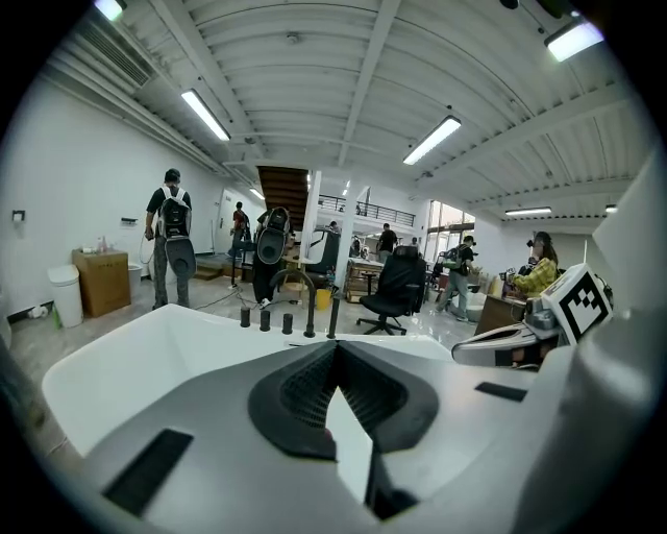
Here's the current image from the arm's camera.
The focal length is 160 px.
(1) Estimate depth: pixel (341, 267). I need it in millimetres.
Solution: 3255 mm
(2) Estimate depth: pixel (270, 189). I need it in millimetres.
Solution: 3763 mm
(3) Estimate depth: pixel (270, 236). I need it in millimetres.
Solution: 1856 mm
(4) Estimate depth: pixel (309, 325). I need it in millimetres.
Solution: 651 mm
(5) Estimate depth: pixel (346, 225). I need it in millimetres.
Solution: 3165 mm
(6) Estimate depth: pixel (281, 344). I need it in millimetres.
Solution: 612 mm
